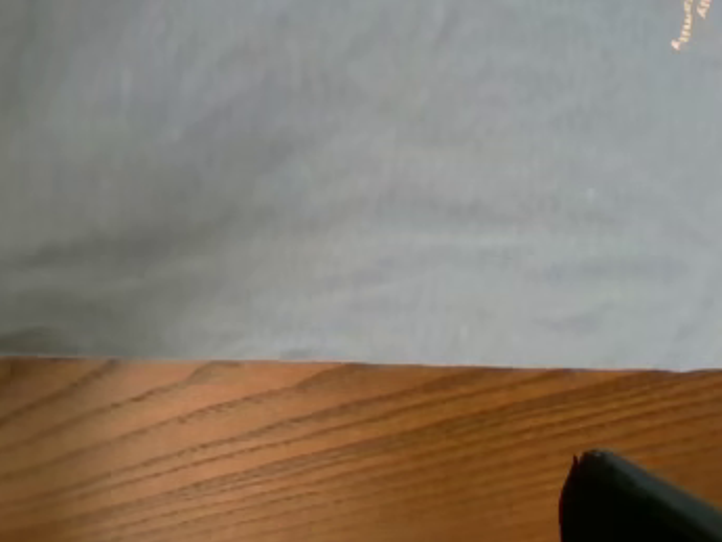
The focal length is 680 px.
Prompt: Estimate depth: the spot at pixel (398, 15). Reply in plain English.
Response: The z-distance from the camera to the spot at pixel (398, 15) is 22.1 cm.

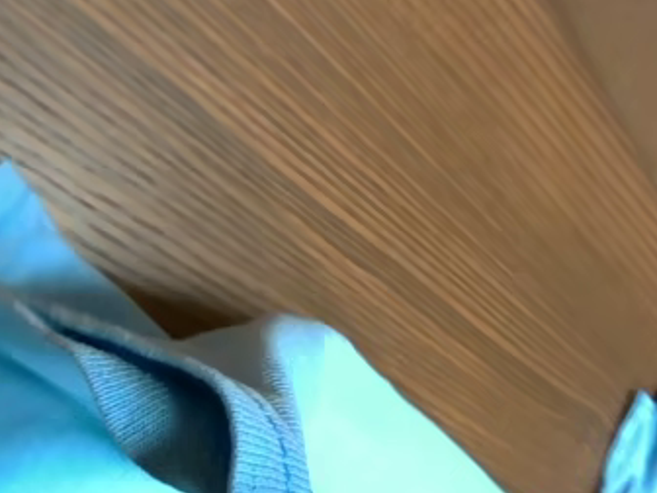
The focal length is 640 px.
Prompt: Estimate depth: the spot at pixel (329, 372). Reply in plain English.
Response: The z-distance from the camera to the spot at pixel (329, 372) is 21.5 cm.

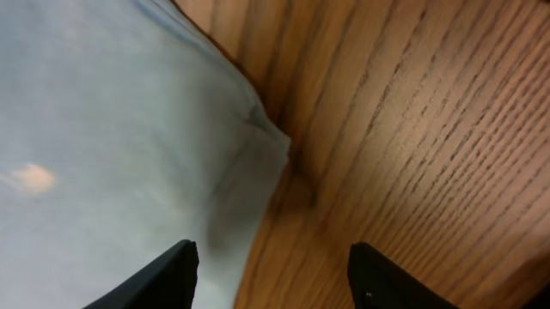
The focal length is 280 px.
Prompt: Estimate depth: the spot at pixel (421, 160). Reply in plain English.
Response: The z-distance from the camera to the spot at pixel (421, 160) is 10.7 cm.

